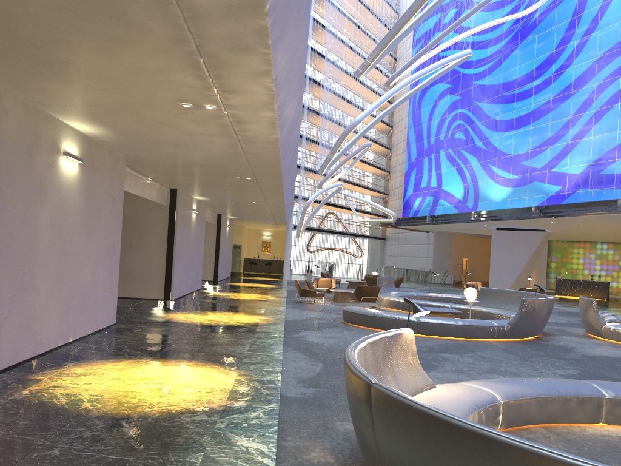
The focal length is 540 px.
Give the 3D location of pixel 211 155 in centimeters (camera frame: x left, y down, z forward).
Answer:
(189, -183, 1023)

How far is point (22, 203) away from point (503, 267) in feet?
104

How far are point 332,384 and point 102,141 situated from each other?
5966mm

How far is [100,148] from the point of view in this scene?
9.66 metres

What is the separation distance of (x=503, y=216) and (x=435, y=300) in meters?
12.1

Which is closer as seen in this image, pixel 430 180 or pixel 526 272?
pixel 526 272

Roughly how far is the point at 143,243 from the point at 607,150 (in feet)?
69.4

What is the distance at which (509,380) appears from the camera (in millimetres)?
5947

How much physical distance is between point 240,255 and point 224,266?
9.85m

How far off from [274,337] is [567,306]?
18.7 m

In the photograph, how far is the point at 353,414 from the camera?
136 inches

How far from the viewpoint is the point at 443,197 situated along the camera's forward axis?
37467 millimetres

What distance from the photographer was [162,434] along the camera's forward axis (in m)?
4.82

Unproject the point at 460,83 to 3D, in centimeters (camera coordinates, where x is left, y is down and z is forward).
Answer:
(-1015, -1135, 3635)

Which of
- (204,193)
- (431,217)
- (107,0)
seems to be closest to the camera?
(107,0)

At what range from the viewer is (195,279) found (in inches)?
804

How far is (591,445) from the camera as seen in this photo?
5214mm

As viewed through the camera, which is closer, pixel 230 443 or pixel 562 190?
pixel 230 443

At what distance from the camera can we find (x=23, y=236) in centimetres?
705

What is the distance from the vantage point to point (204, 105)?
6.68m

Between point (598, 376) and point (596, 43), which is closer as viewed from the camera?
point (598, 376)

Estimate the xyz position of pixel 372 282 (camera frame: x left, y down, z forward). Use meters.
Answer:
(-3.01, 1.52, 26.32)

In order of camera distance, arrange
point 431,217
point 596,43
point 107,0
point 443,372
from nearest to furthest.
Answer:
point 107,0
point 443,372
point 596,43
point 431,217
